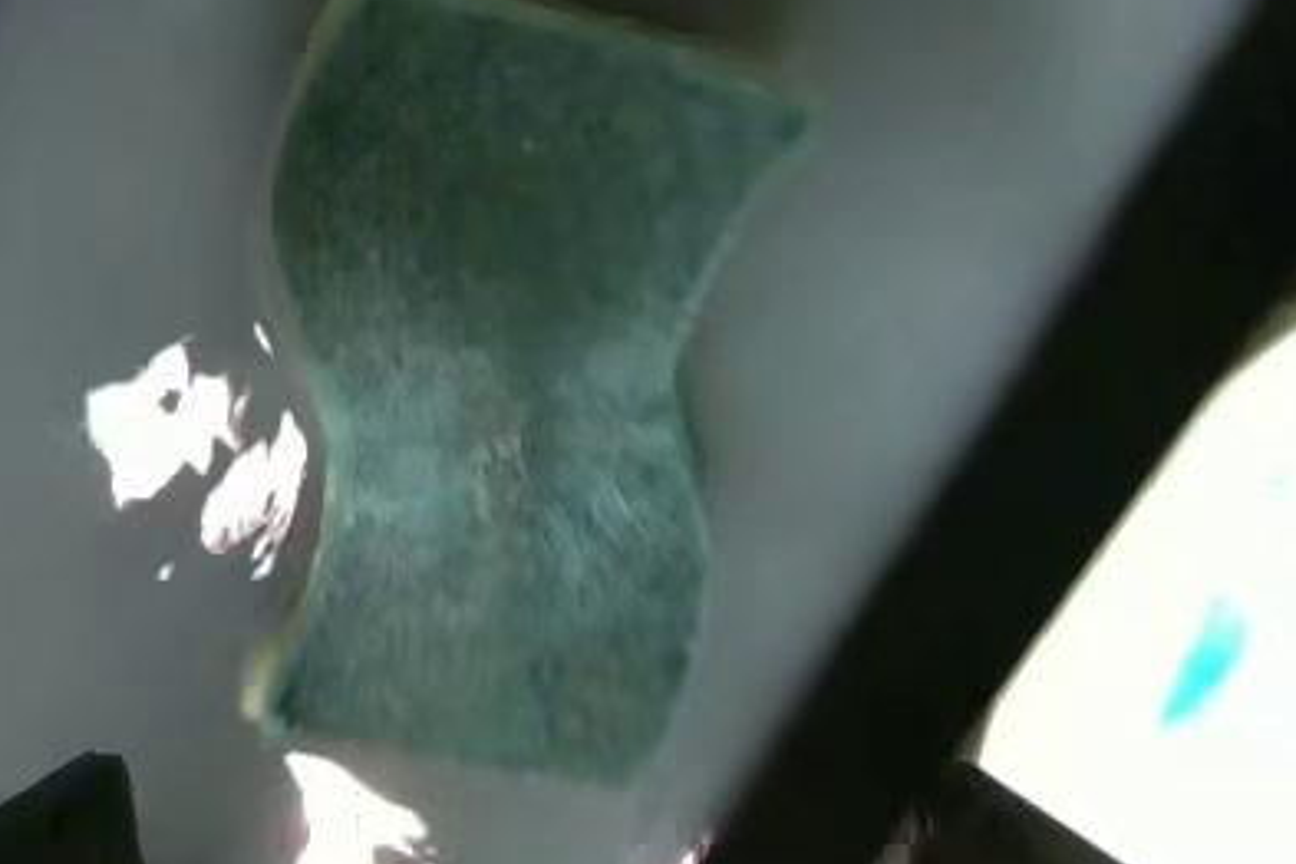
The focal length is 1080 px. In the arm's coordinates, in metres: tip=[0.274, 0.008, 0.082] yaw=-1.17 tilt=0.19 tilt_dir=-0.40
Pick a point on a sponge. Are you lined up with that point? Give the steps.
Sponge: at (529, 150)
Where the gripper would land: (454, 511)
Gap right in the image ≈ 0.011 m
Gap up in the image ≈ 0.053 m
Image right, in the arm's axes = (cos(yaw), sin(yaw)) = (cos(-1.17), sin(-1.17)) = (0.390, -0.921)
Image up, in the arm's axes = (-sin(yaw), cos(yaw)) = (0.921, 0.390)
Move = gap right · image right + gap up · image up = 0.011 · (0.390, -0.921) + 0.053 · (0.921, 0.390) = (0.053, 0.011) m
Target = tip + move = (0.274, 0.008) + (0.053, 0.011) = (0.327, 0.019) m
Length of the move = √(0.053² + 0.011²) = 0.054 m
Lined up (within 0.02 m)? 0.054 ≥ 0.02, so no
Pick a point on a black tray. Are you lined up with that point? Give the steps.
Black tray: at (1122, 74)
Where the gripper would land: (454, 511)
Gap right in the image ≈ 0.112 m
Gap up in the image ≈ 0.065 m
Image right, in the arm's axes = (cos(yaw), sin(yaw)) = (cos(-1.17), sin(-1.17)) = (0.390, -0.921)
Image up, in the arm's axes = (-sin(yaw), cos(yaw)) = (0.921, 0.390)
Move = gap right · image right + gap up · image up = 0.112 · (0.390, -0.921) + 0.065 · (0.921, 0.390) = (0.104, -0.078) m
Target = tip + move = (0.274, 0.008) + (0.104, -0.078) = (0.378, -0.070) m
Length of the move = √(0.104² + (-0.078)²) = 0.130 m
Lined up (within 0.02 m)? 0.130 ≥ 0.02, so no
